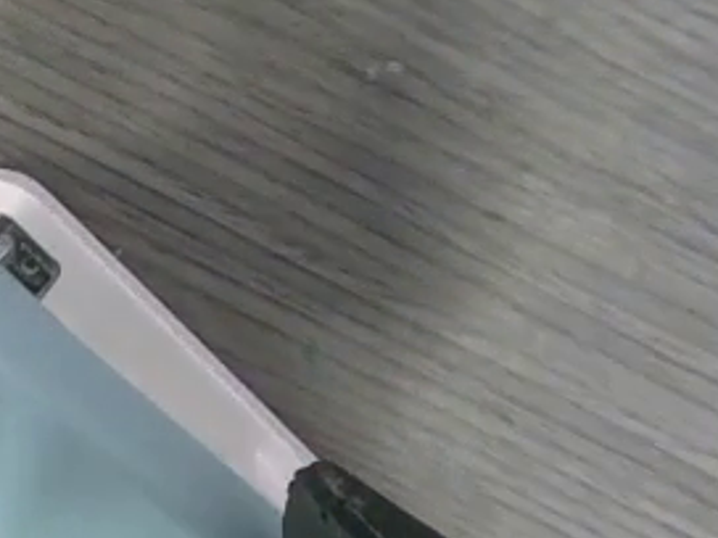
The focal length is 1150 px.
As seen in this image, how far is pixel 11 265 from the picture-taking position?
0.156 m

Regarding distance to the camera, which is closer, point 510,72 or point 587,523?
point 510,72

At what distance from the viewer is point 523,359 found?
182mm

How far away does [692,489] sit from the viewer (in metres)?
0.191

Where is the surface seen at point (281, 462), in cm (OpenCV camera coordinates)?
(-1.2, 3.0, 17.7)

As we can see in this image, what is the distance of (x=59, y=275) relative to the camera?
0.523 ft

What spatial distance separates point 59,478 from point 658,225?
9.1 centimetres

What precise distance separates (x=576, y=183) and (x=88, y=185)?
0.069 m

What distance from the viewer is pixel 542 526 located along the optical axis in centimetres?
19.3

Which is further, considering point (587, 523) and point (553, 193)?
point (587, 523)

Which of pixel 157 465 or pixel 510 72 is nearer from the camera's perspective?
pixel 157 465

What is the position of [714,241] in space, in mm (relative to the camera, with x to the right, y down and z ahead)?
(47, -3, 176)

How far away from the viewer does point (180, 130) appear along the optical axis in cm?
16.5

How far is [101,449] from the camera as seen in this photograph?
133 millimetres

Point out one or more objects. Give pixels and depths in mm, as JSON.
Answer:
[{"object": "stapler", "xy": [77, 460], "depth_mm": 132}]

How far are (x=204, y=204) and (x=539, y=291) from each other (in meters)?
0.050

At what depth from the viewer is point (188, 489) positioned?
141mm

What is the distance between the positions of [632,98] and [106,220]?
2.91 inches
